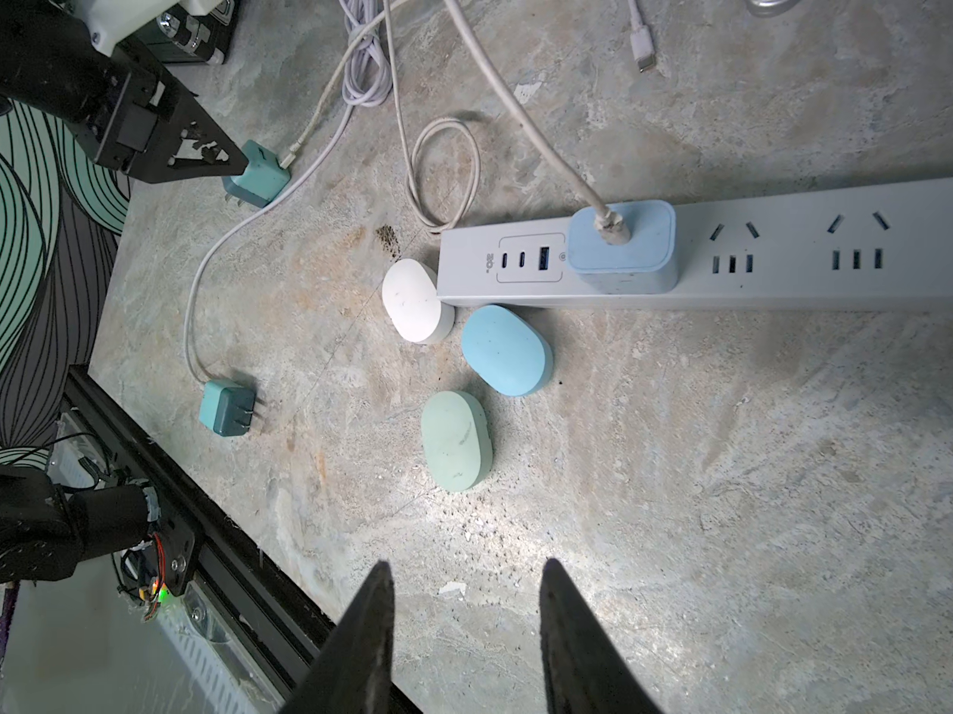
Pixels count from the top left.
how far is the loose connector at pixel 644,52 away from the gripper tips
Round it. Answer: 28 cm.
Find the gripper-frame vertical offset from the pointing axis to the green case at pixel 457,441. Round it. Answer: Down by 7 cm.
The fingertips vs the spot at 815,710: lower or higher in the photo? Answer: Higher.
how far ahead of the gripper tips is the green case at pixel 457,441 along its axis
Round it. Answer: 14 cm.
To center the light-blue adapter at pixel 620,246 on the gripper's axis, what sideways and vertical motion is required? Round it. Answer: Right by 7 cm, up by 5 cm.
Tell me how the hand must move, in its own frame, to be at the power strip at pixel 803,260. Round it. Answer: Right by 15 cm, up by 4 cm, forward by 11 cm.
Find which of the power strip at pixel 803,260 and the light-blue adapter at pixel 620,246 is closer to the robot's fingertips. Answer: The light-blue adapter.
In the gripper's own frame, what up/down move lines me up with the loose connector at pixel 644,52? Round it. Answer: Up by 13 cm.
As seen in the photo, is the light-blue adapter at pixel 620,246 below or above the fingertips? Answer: Above.
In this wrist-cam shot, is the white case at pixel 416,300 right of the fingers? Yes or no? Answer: No.
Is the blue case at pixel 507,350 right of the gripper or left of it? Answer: Right.
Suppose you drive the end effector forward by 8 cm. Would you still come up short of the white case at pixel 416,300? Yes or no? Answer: Yes.
